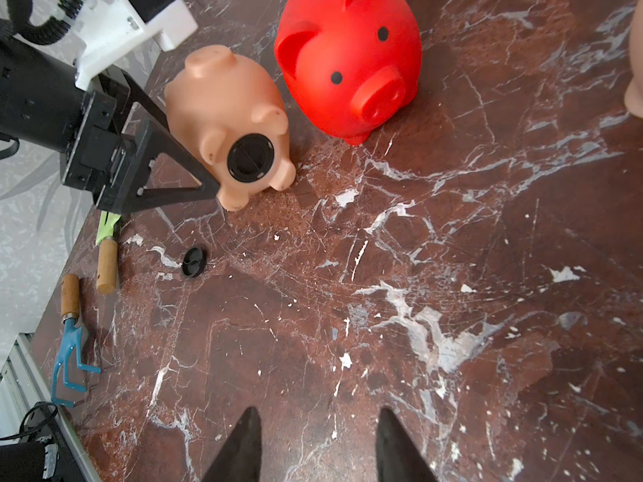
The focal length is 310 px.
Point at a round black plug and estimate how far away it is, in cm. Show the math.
Position in the image: (249, 157)
Endpoints: (227, 158), (274, 158)
Span in pixels = 274 - 227 = 47 px
True span ~ 4.2 cm
Depth = focal length * true span / span in pixels = 310 * 4.2 / 47 = 27.7 cm
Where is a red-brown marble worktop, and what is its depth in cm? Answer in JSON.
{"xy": [507, 298], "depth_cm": 18.7}
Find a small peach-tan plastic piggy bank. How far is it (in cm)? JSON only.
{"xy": [226, 106], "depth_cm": 25.4}
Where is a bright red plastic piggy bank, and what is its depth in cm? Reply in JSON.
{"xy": [349, 52], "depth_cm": 19.8}
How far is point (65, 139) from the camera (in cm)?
21.4
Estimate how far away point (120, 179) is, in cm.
20.8
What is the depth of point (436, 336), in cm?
20.1
